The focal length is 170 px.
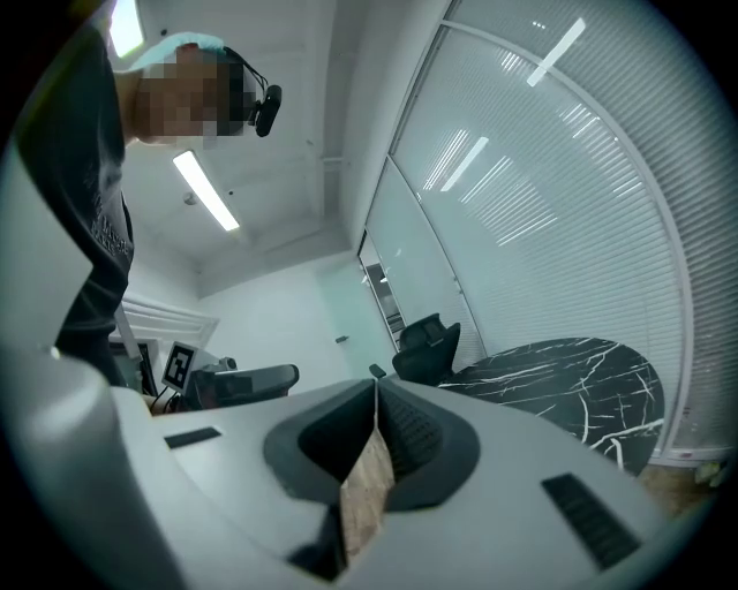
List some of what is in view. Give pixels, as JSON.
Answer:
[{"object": "table", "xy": [565, 372]}]

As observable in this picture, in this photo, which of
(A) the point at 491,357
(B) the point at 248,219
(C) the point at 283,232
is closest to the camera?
(A) the point at 491,357

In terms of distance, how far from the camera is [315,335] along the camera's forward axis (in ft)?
8.885

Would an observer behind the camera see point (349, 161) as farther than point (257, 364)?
No

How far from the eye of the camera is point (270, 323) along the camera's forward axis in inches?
102.57

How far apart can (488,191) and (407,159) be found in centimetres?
76.5

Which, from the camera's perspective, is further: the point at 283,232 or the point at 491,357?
the point at 283,232

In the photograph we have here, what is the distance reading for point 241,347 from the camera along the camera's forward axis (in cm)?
237.0

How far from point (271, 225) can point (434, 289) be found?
3313mm

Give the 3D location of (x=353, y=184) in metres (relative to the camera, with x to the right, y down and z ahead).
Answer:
(-0.287, -1.573, 2.315)

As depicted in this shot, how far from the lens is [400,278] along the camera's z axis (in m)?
1.900

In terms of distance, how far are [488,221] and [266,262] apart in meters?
3.355

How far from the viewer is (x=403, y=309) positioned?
2.062 meters

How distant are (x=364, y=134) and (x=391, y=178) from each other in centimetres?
72.1

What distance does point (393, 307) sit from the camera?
10.275 ft

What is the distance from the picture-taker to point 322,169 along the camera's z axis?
2312 millimetres

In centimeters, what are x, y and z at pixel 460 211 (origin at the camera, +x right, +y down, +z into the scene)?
(51.7, -47.5, 91.1)

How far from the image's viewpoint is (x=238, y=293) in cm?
262.3
